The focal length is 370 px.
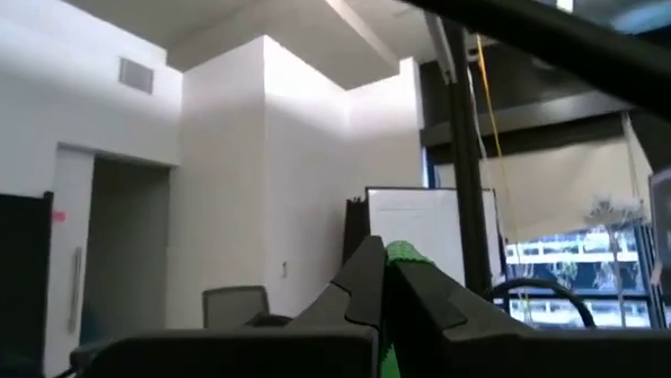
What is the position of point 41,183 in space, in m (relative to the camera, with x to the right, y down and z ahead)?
(-2.244, -0.043, 2.847)

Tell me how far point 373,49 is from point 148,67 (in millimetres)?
2225

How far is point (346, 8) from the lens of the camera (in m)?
3.26

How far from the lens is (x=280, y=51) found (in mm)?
3495

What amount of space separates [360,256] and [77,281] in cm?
377.6

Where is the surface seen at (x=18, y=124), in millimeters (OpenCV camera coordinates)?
(-2360, -479, 2791)

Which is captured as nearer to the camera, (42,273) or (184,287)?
(42,273)

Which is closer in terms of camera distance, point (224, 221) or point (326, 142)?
point (224, 221)

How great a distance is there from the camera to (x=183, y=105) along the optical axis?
381.3 centimetres

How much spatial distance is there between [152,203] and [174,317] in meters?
1.18

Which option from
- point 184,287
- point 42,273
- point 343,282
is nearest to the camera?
point 343,282

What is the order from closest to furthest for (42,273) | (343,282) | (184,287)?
(343,282), (42,273), (184,287)

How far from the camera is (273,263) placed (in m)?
3.06

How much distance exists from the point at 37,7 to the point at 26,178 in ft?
4.59

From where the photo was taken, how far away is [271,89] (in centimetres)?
333.0

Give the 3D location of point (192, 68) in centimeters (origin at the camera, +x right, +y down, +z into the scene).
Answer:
(-146.0, -123.4, 377.2)

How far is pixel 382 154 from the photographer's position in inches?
150.28

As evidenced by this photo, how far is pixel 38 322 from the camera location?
2.75 meters

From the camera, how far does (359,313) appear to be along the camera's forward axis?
6.2 cm

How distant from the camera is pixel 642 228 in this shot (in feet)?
8.79

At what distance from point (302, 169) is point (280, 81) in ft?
2.78

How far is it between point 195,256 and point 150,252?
63.7 cm
